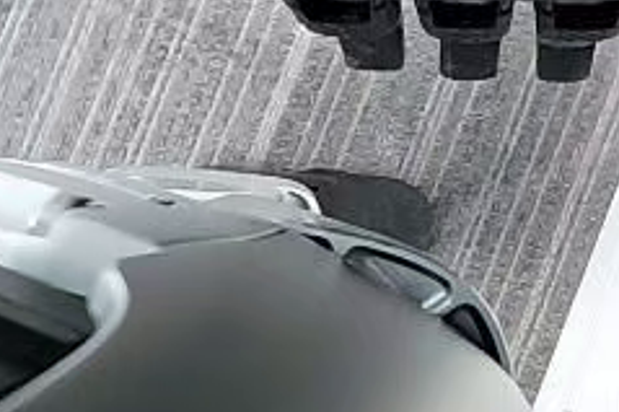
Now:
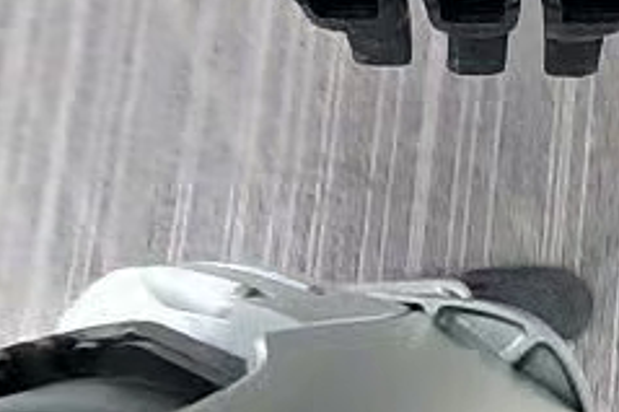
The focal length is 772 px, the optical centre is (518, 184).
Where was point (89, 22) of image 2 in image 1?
out of view
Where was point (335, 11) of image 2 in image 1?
on the gripper
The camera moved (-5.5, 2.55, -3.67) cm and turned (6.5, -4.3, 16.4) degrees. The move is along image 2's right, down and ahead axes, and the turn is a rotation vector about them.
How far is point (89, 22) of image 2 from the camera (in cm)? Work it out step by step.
In image 1: out of view, so can't triangulate
Depth by eye ≈ 61.4 cm
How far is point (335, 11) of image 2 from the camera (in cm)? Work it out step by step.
In image 1: it moves with the camera, so can't triangulate
Depth by eye ≈ 11.1 cm
